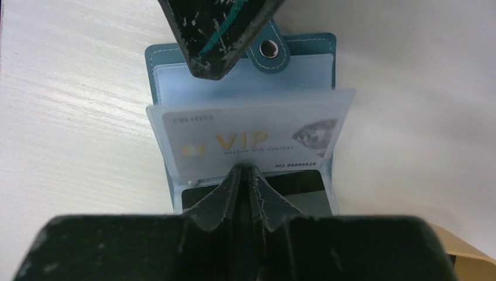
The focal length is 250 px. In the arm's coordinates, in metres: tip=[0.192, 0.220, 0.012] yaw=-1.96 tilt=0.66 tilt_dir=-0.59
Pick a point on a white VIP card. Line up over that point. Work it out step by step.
White VIP card: at (276, 134)
Where the gripper would land: (244, 169)
Error right in the picture ~ 0.017 m
Error up in the picture ~ 0.022 m
Picture right, in the arm's axes = (cos(yaw), sin(yaw)) = (cos(-1.96), sin(-1.96)) = (-0.379, -0.925)
Picture up, in the arm's axes = (-sin(yaw), cos(yaw)) = (0.925, -0.379)
Move = error right * picture right + error up * picture up = 0.017 * (-0.379, -0.925) + 0.022 * (0.925, -0.379) = (0.014, -0.024) m
Target = tip + move = (0.192, 0.220) + (0.014, -0.024) = (0.206, 0.196) m
Distance to move = sqrt(0.014**2 + (-0.024)**2) = 0.028 m
Lined up before the move (within 0.02 m)? 0.028 >= 0.02, so no
